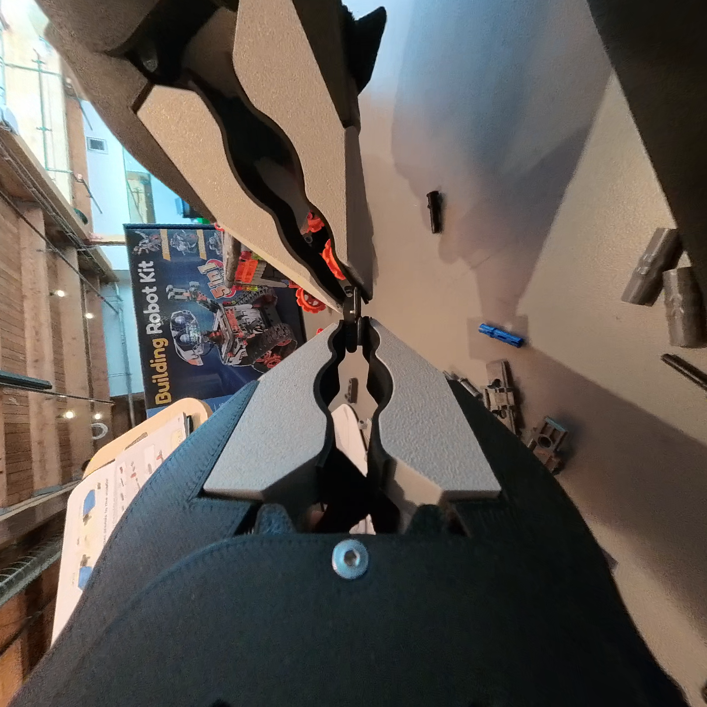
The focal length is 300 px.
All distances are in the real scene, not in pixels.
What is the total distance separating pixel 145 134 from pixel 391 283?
0.17 m

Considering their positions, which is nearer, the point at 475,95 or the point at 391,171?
the point at 475,95

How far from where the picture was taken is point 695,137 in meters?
0.08

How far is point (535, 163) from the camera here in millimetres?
131

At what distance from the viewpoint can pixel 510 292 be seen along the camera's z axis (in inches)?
5.87

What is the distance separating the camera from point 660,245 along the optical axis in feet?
0.31

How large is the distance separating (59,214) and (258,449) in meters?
6.51

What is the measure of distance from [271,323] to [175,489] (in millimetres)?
412

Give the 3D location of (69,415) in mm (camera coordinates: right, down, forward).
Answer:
(-4396, 953, 4584)

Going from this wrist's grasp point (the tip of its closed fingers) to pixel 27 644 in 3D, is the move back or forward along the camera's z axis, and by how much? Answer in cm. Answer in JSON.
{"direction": "forward", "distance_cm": 287.1}

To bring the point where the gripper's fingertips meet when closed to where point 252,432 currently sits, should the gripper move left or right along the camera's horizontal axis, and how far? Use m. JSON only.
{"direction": "left", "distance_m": 0.026}

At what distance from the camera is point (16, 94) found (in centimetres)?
432.4

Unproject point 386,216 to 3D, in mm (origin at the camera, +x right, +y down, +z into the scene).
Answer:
(26, -110, 239)

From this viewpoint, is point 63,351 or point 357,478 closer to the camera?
point 357,478

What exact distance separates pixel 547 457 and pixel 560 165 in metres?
0.12

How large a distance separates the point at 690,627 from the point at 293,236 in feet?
0.67

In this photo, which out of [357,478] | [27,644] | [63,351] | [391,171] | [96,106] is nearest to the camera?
[96,106]

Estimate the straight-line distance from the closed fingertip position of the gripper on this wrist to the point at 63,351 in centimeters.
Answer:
648.7

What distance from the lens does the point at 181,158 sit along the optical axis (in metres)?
0.11

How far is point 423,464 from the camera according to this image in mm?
69

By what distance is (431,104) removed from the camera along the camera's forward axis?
181 mm

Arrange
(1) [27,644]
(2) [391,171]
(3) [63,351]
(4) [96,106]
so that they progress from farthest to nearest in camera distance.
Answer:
(3) [63,351]
(1) [27,644]
(2) [391,171]
(4) [96,106]

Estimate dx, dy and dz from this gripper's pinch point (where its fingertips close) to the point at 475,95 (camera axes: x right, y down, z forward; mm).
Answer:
(63, -118, 2)

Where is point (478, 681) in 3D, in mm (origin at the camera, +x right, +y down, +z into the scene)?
(16, 42, 38)

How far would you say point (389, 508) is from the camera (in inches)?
6.73

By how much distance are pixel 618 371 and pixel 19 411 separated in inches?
230.77

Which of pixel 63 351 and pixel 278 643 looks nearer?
pixel 278 643
